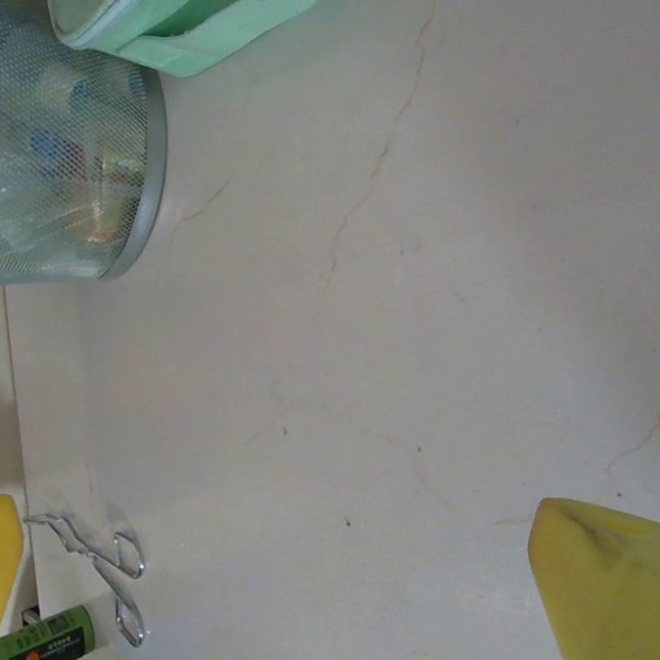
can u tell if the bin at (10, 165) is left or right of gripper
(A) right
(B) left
B
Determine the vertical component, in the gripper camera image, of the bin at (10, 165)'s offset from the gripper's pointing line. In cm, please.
1.5 cm up.
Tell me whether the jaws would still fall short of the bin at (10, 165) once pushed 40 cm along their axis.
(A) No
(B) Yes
A
